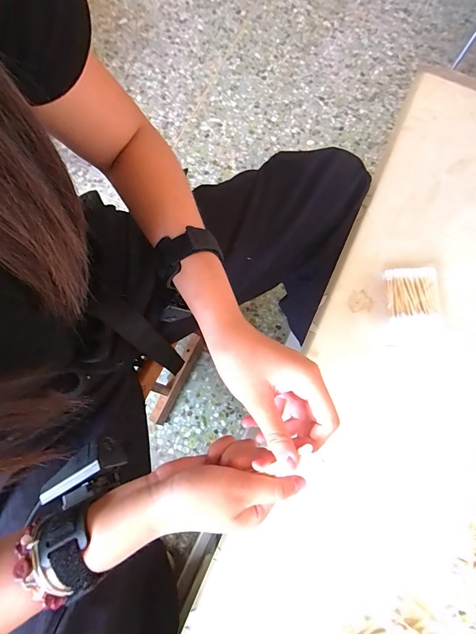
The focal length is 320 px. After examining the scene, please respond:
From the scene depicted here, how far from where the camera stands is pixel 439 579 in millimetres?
344

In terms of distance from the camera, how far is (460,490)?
36.0cm

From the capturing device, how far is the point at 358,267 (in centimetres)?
41.4

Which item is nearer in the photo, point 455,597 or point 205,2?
point 455,597

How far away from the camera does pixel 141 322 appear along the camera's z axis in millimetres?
355

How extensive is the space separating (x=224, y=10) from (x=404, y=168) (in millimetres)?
1004

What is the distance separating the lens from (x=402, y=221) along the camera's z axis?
428 millimetres

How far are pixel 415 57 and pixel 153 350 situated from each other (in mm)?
1249

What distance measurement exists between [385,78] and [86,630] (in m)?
1.386

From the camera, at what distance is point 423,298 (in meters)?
0.381

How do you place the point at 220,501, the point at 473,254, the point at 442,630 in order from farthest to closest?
the point at 473,254
the point at 442,630
the point at 220,501

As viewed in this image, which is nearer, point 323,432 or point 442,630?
point 323,432

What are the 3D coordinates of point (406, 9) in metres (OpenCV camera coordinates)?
(0.559, -1.020, 1.049)

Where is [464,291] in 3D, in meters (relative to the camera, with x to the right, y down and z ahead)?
(0.288, -0.032, 0.402)

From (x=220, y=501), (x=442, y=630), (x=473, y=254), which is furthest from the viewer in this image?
(x=473, y=254)

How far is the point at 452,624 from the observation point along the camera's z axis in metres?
0.329

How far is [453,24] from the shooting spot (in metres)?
1.047

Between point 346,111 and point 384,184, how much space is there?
679 mm

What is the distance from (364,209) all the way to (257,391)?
0.319m

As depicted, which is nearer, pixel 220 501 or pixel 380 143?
pixel 220 501

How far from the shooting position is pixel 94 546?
0.714 ft

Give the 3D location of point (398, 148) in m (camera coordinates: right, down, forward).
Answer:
(0.228, -0.240, 0.450)
